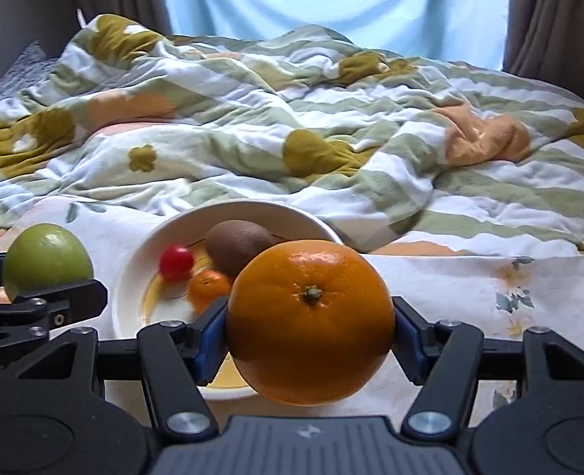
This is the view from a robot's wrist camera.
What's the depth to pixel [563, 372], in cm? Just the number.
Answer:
7.1
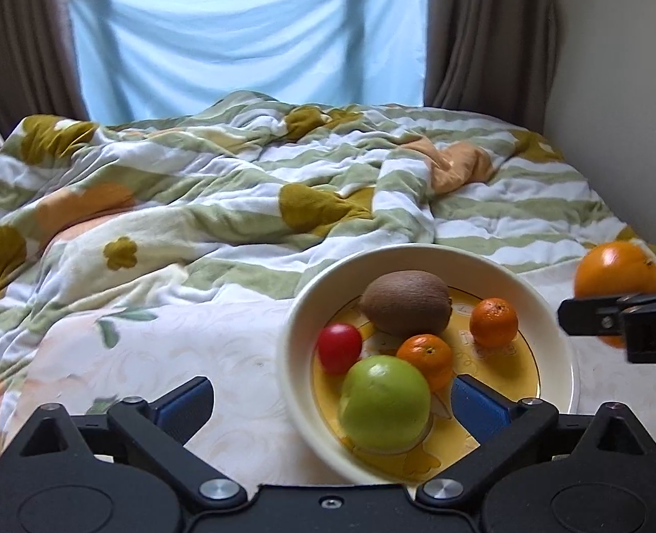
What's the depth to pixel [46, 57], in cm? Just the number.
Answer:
86.0
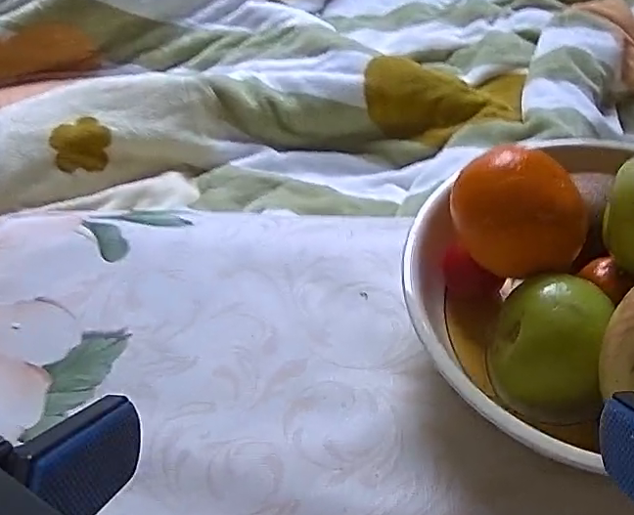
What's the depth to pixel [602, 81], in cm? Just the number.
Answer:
71.8
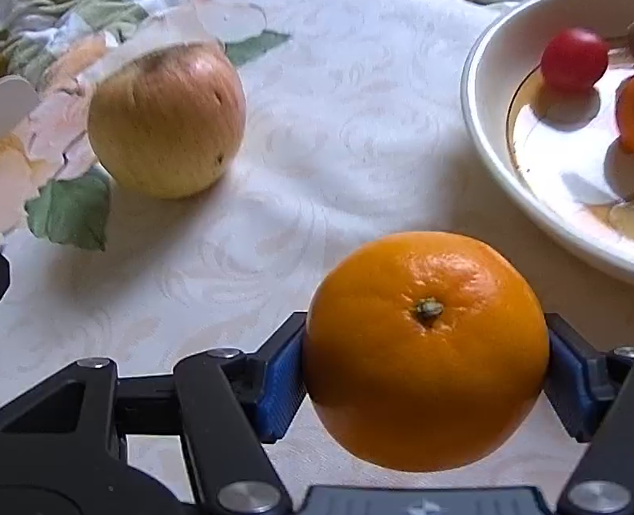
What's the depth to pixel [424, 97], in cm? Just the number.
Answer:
27.4
